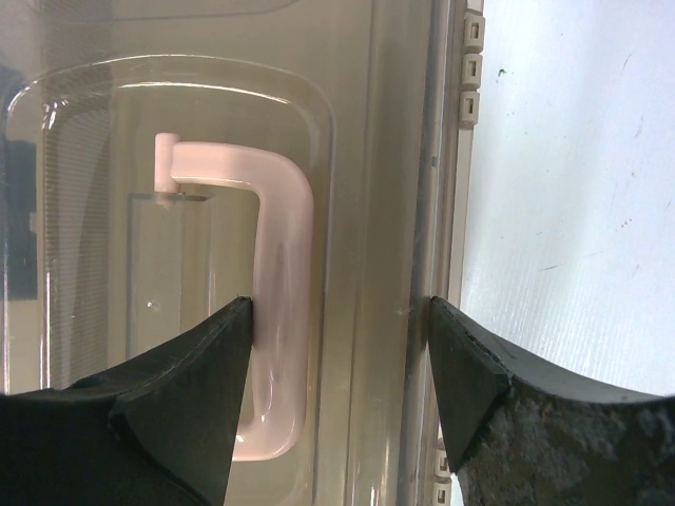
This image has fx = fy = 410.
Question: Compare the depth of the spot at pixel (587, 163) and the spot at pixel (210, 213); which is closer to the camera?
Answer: The spot at pixel (210, 213).

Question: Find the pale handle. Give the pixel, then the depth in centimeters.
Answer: (283, 264), 12.9 cm

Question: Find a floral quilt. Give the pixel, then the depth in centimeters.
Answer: Not in frame.

